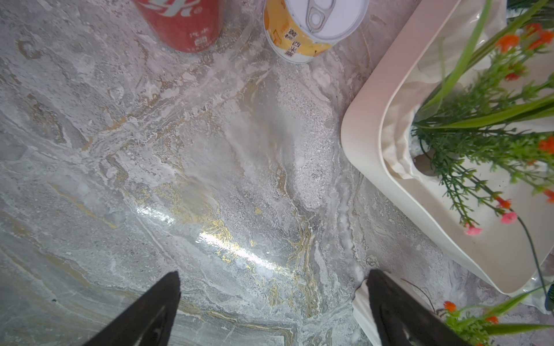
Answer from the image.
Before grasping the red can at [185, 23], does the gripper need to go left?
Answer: Yes.
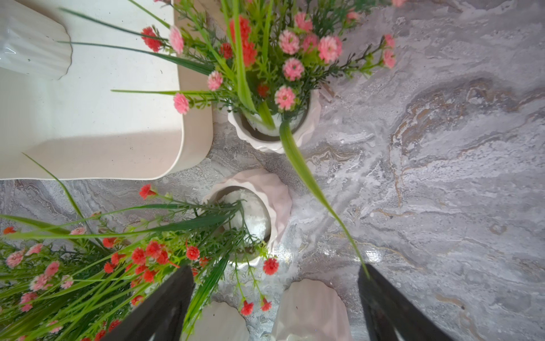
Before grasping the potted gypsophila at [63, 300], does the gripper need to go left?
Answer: Yes.
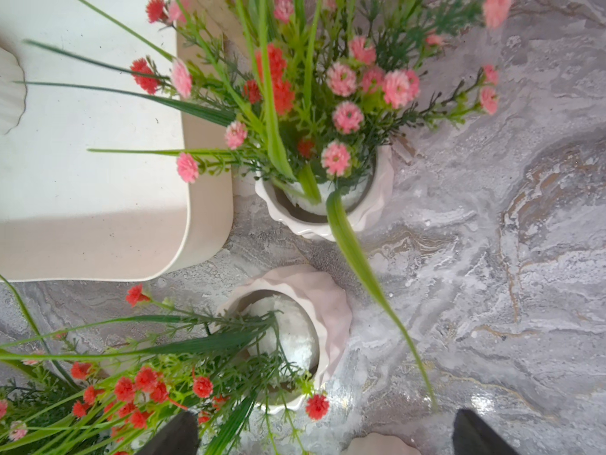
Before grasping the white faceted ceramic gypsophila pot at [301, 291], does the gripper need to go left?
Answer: Yes.
